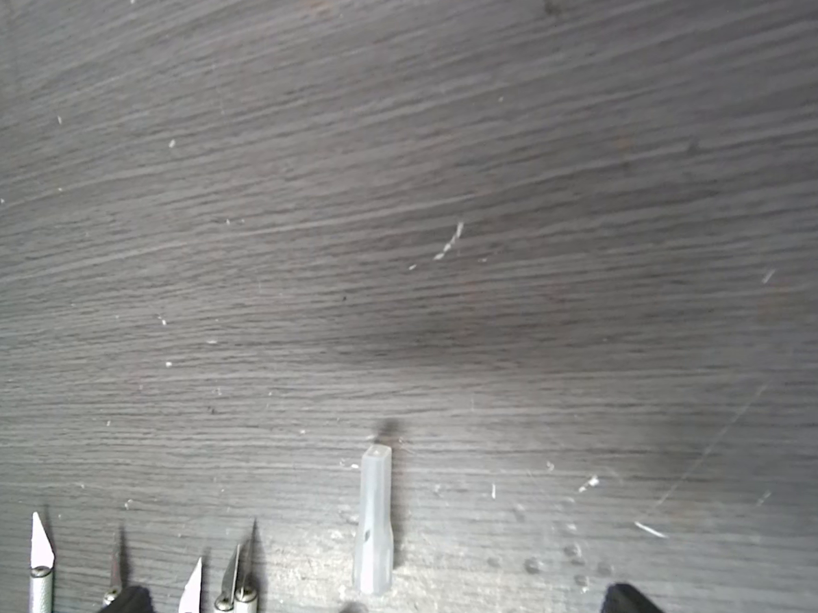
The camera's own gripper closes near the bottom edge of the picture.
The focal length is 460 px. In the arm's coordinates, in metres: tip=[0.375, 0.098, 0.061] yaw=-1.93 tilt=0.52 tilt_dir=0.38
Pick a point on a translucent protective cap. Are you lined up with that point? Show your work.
Translucent protective cap: at (375, 544)
Spot straight below the gripper: (449, 509)
Offset right in the picture ≈ -0.020 m
Offset up in the picture ≈ -0.010 m
Picture right, in the arm's axes = (cos(yaw), sin(yaw)) = (cos(-1.93), sin(-1.93)) = (-0.352, -0.936)
Picture up, in the arm's axes = (-sin(yaw), cos(yaw)) = (0.936, -0.352)
Move = offset right * picture right + offset up * picture up = -0.020 * (-0.352, -0.936) + (-0.010) * (0.936, -0.352) = (-0.002, 0.022) m
New position = tip + move = (0.375, 0.098) + (-0.002, 0.022) = (0.373, 0.120) m
Length of the move = sqrt((-0.002)^2 + 0.022^2) = 0.022 m
Lined up (within 0.02 m)? 0.022 >= 0.02, so no
